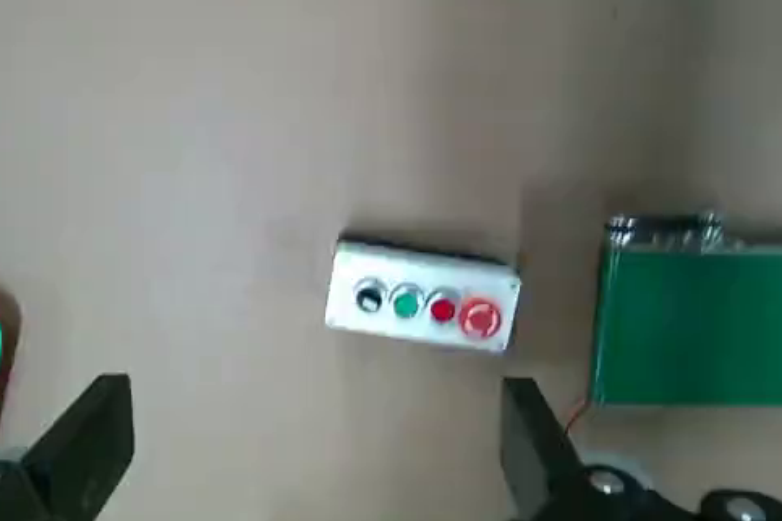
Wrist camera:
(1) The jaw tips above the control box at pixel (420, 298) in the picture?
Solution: no
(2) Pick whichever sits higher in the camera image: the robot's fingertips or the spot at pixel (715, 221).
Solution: the spot at pixel (715, 221)
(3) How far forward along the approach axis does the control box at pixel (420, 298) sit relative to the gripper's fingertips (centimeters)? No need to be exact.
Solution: 40
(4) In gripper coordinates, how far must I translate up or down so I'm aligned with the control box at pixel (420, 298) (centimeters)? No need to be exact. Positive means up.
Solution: -10
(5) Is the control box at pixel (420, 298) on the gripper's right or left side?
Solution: right
